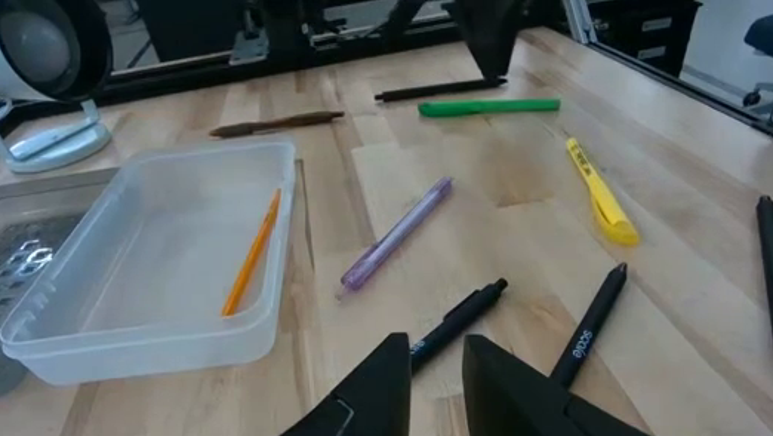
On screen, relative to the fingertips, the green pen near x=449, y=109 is higher.
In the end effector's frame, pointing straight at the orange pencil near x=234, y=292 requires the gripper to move down.
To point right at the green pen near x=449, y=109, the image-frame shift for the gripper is up.
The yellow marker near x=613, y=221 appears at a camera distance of 30.8 centimeters.
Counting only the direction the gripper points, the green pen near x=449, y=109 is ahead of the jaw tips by 42.4 centimeters.
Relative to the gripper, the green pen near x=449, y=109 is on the right.
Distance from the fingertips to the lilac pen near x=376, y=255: 20.7 centimeters.
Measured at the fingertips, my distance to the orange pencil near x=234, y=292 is 22.1 centimeters.
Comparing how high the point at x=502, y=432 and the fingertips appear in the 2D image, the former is lower.
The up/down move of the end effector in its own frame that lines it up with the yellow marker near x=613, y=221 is 2.1 centimeters down.
